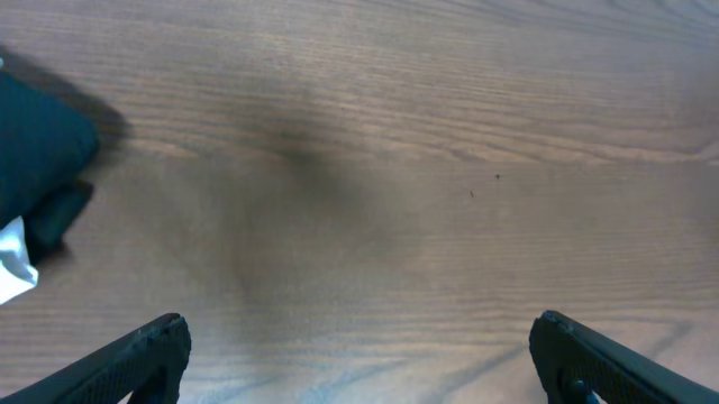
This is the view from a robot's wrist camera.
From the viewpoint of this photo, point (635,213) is 400 millimeters away.
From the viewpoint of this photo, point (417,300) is 316 millimeters away.
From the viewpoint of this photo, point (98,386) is 63 millimeters away.
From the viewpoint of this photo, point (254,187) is 316 millimeters away.
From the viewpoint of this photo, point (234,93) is 342 millimeters away.
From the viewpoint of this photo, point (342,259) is 313 millimeters away.
